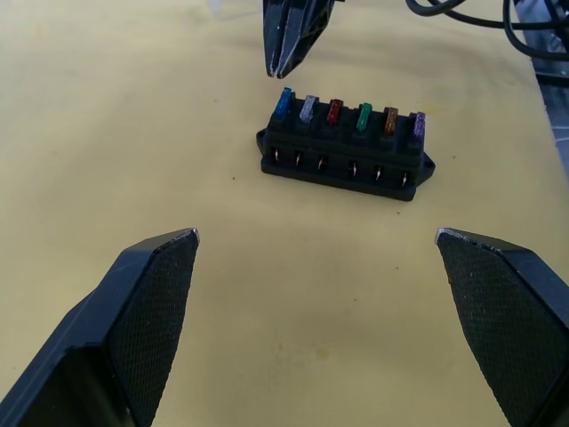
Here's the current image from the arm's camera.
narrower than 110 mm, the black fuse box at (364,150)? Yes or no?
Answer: yes
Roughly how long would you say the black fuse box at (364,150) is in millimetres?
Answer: 102
